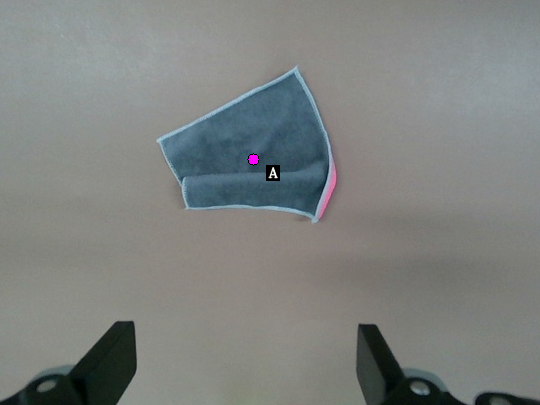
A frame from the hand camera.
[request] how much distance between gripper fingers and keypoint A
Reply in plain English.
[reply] The distance from the fingertips to keypoint A is 42.2 cm.
